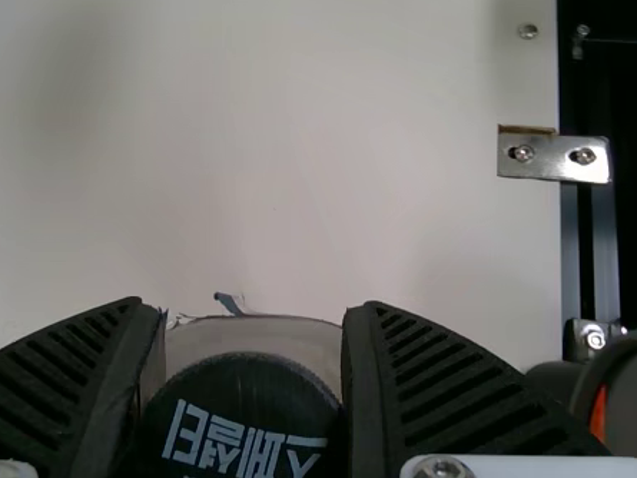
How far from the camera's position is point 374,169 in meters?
0.378

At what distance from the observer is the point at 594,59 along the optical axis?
0.407 metres

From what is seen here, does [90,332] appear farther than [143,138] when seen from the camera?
No

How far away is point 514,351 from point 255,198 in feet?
0.618

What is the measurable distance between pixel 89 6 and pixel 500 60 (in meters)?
0.312

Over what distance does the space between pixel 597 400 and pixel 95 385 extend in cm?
23.0

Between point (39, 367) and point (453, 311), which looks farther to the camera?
point (453, 311)

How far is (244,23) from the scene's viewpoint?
421mm

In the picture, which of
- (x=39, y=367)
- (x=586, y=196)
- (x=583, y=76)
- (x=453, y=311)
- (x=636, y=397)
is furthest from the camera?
(x=583, y=76)

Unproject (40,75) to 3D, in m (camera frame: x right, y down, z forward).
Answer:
(-0.208, -0.123, 0.411)

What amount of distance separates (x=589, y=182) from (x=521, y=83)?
0.273 ft

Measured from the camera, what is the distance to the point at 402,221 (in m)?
0.365

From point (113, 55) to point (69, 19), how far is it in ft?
0.173

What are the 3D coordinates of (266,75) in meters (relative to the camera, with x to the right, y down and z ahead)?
(-0.037, -0.117, 0.405)

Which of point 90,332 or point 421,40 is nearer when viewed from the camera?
point 90,332

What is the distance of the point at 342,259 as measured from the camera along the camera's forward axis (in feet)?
1.170

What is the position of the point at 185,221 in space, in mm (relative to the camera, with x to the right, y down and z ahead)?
(-89, -12, 368)

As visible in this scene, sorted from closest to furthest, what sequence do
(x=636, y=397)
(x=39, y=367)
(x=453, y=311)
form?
(x=39, y=367), (x=636, y=397), (x=453, y=311)

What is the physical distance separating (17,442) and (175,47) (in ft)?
1.263

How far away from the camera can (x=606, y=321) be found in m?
0.342

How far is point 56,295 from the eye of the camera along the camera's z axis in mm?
353

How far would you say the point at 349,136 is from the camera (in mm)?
387

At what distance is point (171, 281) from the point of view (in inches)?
13.95
